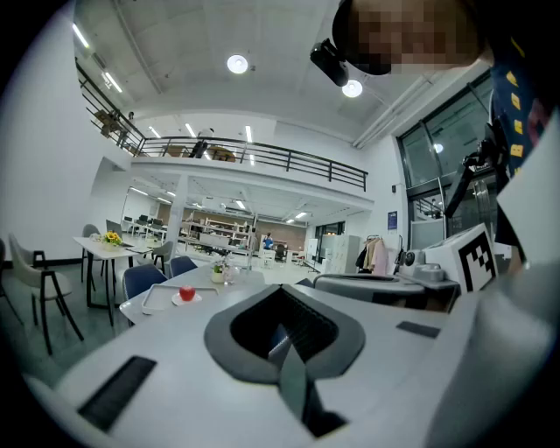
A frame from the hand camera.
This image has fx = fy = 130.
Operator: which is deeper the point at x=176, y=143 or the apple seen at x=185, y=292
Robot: the point at x=176, y=143
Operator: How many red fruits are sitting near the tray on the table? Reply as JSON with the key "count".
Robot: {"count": 1}
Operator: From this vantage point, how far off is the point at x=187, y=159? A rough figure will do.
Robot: 2.9 m
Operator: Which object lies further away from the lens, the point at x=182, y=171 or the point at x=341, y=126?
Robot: the point at x=341, y=126
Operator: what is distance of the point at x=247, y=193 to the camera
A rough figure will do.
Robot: 4.4 m
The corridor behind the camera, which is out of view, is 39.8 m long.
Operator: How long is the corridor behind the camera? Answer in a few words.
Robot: 39.8 m long
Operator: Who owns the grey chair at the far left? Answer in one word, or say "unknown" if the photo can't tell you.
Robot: Unknown
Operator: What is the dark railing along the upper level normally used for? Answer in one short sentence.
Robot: It keeps people from falling off the upper level.
